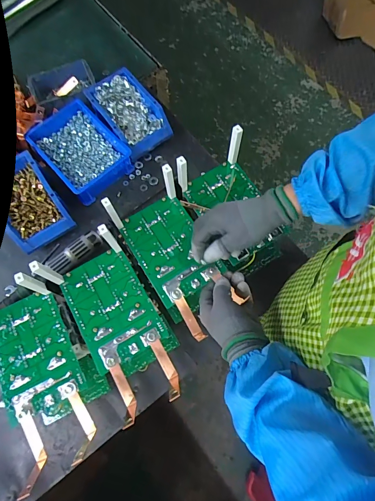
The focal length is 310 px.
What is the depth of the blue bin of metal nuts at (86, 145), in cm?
69.0
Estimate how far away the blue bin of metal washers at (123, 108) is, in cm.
69.7
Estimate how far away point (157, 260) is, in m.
0.425
